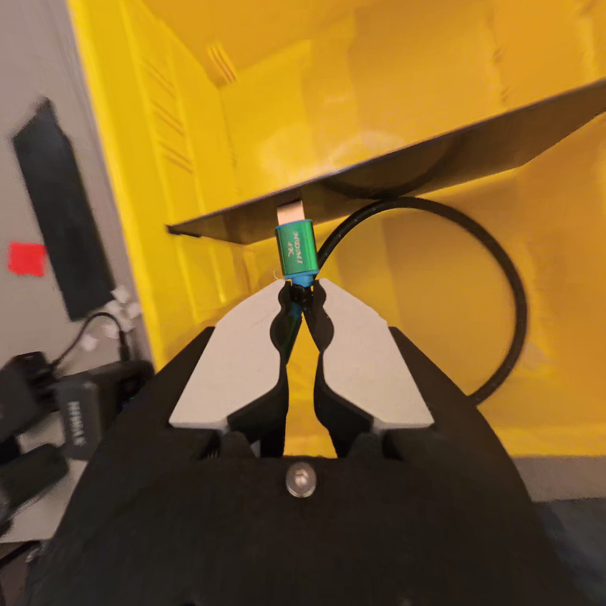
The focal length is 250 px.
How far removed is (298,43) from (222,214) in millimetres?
160

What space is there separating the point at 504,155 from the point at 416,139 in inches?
2.57

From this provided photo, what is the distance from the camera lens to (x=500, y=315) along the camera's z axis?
6.54 inches

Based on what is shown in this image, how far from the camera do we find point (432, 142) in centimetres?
9.4

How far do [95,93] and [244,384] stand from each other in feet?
0.466

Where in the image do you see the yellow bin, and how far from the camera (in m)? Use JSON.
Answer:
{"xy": [425, 81], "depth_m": 0.166}

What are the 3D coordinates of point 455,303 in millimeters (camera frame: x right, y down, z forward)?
(104, 1, 172)

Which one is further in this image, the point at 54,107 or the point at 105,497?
the point at 54,107

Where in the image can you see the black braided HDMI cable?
(520, 298)

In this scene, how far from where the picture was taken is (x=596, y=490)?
161 mm

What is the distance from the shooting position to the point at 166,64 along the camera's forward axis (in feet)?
0.494

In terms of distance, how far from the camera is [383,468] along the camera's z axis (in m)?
0.051

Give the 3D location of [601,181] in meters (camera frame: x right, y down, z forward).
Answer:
(0.132, -0.054, 0.112)

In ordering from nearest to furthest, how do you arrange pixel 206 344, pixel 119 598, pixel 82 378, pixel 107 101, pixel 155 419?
pixel 119 598 → pixel 155 419 → pixel 206 344 → pixel 107 101 → pixel 82 378

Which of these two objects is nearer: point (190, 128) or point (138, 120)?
point (138, 120)

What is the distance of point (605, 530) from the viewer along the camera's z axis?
0.582 feet

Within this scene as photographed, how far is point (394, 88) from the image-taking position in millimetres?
171

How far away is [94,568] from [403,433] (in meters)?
0.061

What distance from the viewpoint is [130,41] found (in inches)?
5.07
